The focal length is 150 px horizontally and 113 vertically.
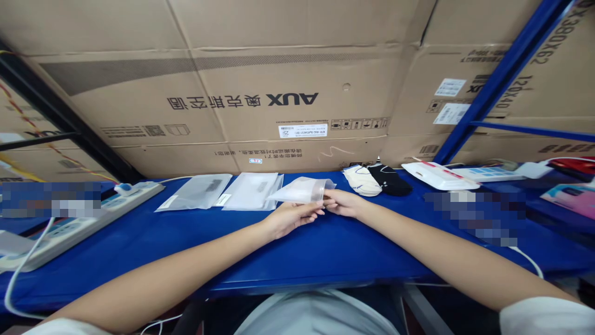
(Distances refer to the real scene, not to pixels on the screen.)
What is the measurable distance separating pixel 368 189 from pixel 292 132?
0.313 m

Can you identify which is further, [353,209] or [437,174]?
[437,174]

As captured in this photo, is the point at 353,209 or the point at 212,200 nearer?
the point at 353,209

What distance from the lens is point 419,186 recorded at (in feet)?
1.469

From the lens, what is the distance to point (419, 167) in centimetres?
51.1

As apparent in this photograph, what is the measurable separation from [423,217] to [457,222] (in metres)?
0.063

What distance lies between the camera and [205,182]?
18.95 inches

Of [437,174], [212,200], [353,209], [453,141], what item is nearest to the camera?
[353,209]

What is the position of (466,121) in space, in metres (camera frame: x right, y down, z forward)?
(0.504, -0.186, 0.460)

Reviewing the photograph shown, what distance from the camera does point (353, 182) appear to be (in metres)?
0.476

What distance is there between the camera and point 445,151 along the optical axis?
53.7 cm

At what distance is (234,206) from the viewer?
0.399 metres

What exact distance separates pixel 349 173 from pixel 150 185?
0.651 meters

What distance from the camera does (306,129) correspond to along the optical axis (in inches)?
17.63

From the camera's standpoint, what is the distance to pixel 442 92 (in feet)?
1.356

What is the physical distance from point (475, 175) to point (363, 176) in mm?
366

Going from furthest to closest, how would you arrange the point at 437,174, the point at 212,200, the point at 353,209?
the point at 437,174 → the point at 212,200 → the point at 353,209

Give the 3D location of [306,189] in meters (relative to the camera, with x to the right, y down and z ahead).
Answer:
(0.010, 0.068, 0.353)

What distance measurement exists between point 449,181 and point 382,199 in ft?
0.680

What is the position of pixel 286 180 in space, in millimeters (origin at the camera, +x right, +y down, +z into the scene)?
(-54, 59, 518)

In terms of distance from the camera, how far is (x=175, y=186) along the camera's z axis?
1.693 feet

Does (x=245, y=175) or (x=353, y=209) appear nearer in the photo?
(x=353, y=209)

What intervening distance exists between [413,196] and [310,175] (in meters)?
0.325
